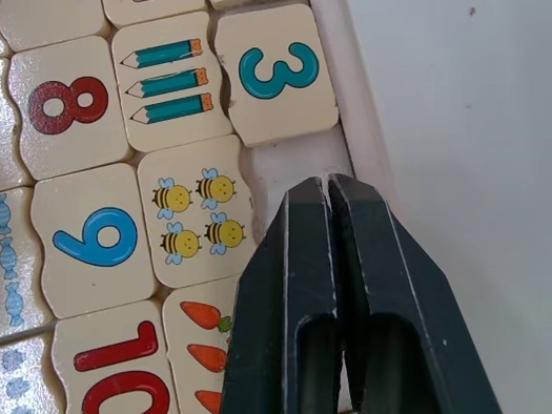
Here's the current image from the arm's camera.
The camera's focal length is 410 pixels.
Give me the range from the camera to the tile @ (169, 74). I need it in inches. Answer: 4.3 in
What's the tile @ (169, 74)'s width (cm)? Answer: 2.7 cm
